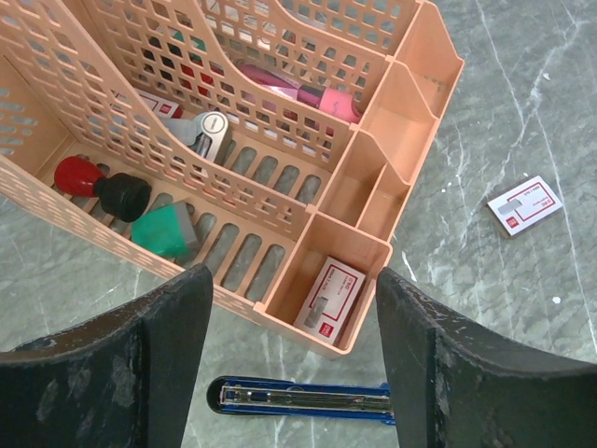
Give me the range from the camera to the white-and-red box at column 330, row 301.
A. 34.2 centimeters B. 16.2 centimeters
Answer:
A. 34.2 centimeters
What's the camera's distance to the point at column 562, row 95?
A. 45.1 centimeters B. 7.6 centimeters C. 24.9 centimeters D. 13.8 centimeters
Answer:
A. 45.1 centimeters
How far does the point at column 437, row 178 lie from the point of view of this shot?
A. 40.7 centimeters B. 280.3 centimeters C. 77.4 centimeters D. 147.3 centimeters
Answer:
A. 40.7 centimeters
